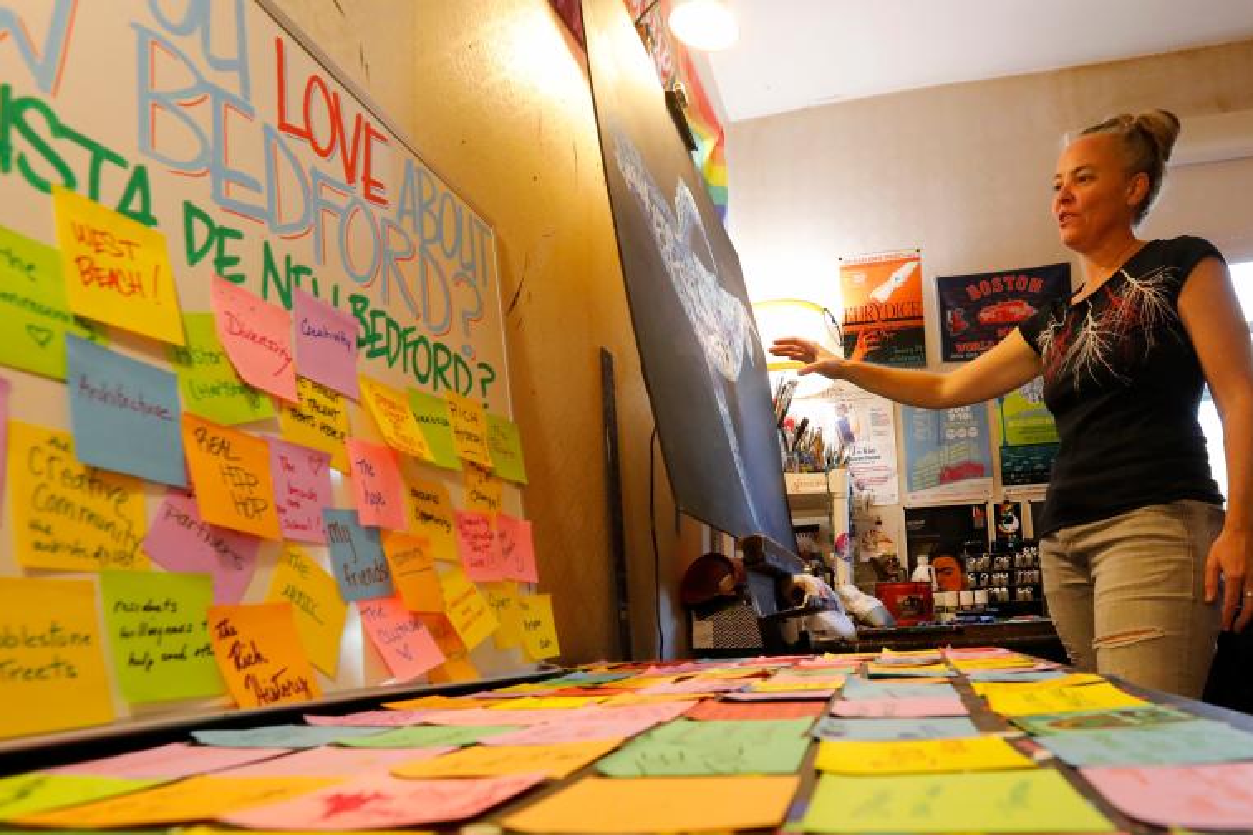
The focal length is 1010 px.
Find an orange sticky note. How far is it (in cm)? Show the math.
Position in the image: (116, 269)
Edge pixels: (53, 186), (179, 345)
Size in the image = sqrt((179 - 53)^2 + (345 - 186)^2) = 203 px
True size ≈ 10.2 cm
Depth = focal length * true size / size in the image = 1010 * 10.2 / 203 = 50.7 cm
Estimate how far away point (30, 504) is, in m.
0.454
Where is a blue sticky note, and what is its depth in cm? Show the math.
Position in the image: (125, 413)
Edge pixels: (67, 335), (181, 486)
Size in the image = sqrt((181 - 67)^2 + (486 - 335)^2) = 189 px
True size ≈ 9.4 cm
Depth = focal length * true size / size in the image = 1010 * 9.4 / 189 = 50.2 cm
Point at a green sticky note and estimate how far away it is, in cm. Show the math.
Position in the image: (952, 806)
Edge pixels: (812, 806), (1107, 819)
Size in the image = sqrt((1107 - 812)^2 + (819 - 806)^2) = 295 px
True size ≈ 9.0 cm
Depth = focal length * true size / size in the image = 1010 * 9.0 / 295 = 30.8 cm
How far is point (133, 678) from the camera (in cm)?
48.7
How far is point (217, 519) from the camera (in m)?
0.545
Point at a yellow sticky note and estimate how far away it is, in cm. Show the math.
Position in the image: (919, 756)
Edge pixels: (816, 757), (1030, 759)
Size in the image = sqrt((1030 - 816)^2 + (759 - 757)^2) = 214 px
True size ≈ 8.0 cm
Depth = focal length * true size / size in the image = 1010 * 8.0 / 214 = 37.8 cm
